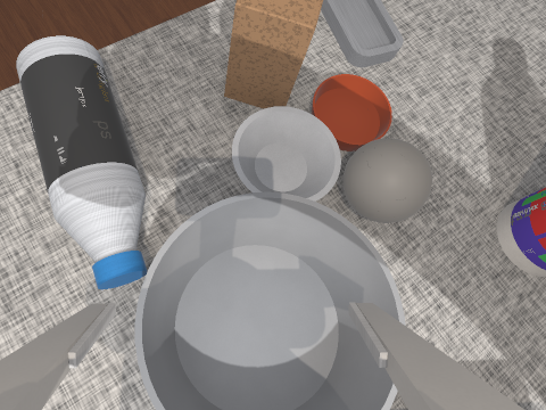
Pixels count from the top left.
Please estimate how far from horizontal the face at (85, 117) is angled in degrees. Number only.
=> 17
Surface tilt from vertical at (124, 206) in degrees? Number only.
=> 44
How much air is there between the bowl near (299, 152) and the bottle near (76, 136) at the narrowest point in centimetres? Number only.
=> 6.3
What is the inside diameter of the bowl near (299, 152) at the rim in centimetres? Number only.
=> 7.1
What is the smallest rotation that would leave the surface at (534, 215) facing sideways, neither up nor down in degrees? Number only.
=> 0
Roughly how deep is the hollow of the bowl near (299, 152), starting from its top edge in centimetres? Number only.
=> 2.1
